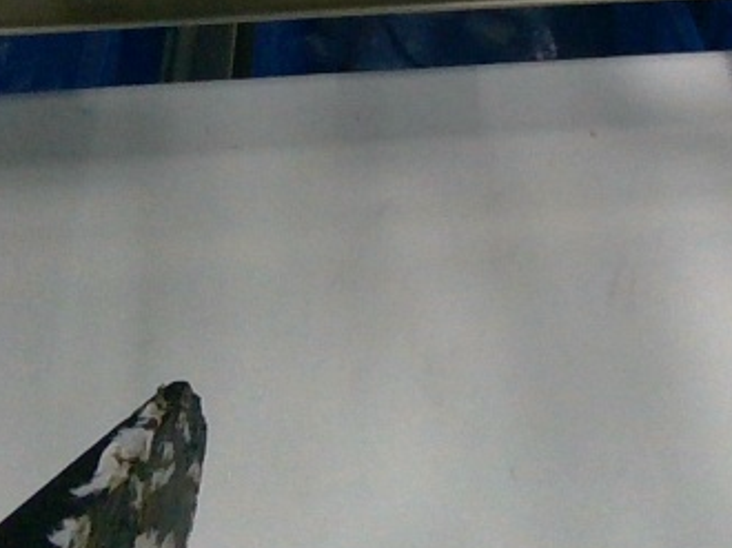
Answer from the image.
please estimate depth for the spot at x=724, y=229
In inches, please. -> 12.6 in.
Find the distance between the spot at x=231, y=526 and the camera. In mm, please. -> 290 mm.
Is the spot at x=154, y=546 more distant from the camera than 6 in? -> No.
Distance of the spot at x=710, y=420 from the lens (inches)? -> 11.5 in.
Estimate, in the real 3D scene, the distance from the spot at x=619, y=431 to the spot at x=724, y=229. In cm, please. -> 8.9 cm.
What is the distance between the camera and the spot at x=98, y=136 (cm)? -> 35.4 cm.
